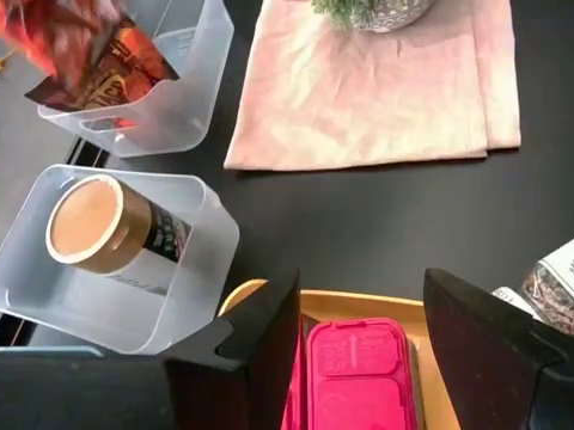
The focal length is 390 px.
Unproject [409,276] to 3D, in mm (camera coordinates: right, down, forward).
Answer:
(85, 43, 263)

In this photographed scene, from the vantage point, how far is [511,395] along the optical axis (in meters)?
0.061

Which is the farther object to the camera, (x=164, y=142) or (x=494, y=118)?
(x=164, y=142)

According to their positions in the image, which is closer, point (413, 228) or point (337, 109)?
point (413, 228)

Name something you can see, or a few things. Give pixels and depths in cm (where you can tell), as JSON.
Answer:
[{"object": "yellow tray", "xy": [246, 293]}, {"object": "magenta box", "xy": [360, 370], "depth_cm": 17.2}, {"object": "empty clear bin", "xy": [150, 108]}]

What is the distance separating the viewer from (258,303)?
3.21 inches

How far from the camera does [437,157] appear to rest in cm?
28.5

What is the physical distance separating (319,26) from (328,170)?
0.547 feet

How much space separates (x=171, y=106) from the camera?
13.83 inches

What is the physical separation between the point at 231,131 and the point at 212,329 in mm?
333

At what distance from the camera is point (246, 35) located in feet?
1.435

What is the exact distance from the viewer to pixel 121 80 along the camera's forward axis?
0.336 m

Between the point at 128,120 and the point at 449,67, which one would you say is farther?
the point at 128,120

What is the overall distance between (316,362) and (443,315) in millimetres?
108

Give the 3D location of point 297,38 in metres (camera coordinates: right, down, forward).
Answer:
(0.011, -0.179, 0.394)

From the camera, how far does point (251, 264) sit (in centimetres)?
31.6

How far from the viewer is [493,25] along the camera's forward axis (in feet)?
1.027

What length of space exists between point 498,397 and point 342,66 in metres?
0.340
